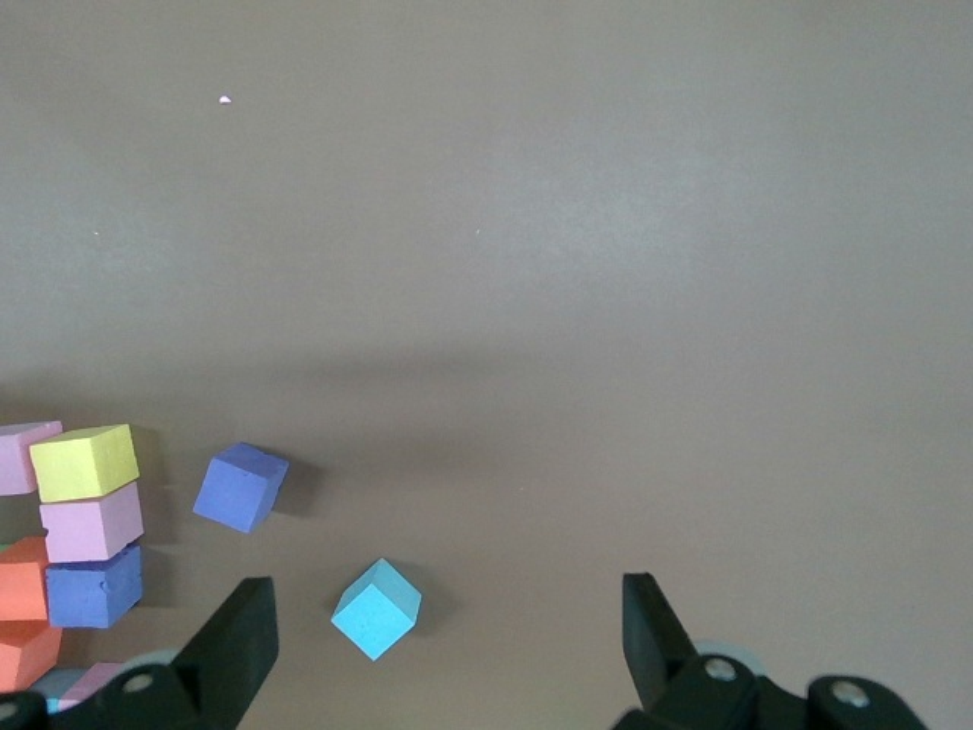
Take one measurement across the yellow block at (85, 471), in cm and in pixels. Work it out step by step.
Actual size ≈ 6.5 cm
Edge pixels: (78, 431), (91, 497)
Apparent size = sqrt((91 - 78)^2 + (497 - 431)^2) = 67 px
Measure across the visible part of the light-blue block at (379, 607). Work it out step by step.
Actual size ≈ 7.7 cm
Edge pixels: (349, 638), (406, 581)
Apparent size = sqrt((406 - 349)^2 + (638 - 581)^2) = 81 px
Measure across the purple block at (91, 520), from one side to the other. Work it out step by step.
Actual size ≈ 6.2 cm
Edge pixels: (87, 499), (101, 560)
Apparent size = sqrt((101 - 87)^2 + (560 - 499)^2) = 63 px
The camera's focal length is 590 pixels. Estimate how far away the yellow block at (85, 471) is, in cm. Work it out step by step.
Distance = focal length * actual size / apparent size = 590 * 6.5 / 67 = 57.2 cm
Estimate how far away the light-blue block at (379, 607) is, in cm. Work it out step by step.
Distance = focal length * actual size / apparent size = 590 * 7.7 / 81 = 56.1 cm
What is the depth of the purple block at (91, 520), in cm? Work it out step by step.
Distance = focal length * actual size / apparent size = 590 * 6.2 / 63 = 58.1 cm
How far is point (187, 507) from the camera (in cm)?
62.7
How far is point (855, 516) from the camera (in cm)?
61.0
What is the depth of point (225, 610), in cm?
13.2
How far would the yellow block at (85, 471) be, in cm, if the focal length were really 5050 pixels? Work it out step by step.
Distance = focal length * actual size / apparent size = 5050 * 6.5 / 67 = 489.9 cm
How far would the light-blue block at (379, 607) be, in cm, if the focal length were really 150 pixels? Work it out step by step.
Distance = focal length * actual size / apparent size = 150 * 7.7 / 81 = 14.3 cm
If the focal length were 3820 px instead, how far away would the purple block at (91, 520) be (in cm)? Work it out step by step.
Distance = focal length * actual size / apparent size = 3820 * 6.2 / 63 = 375.9 cm
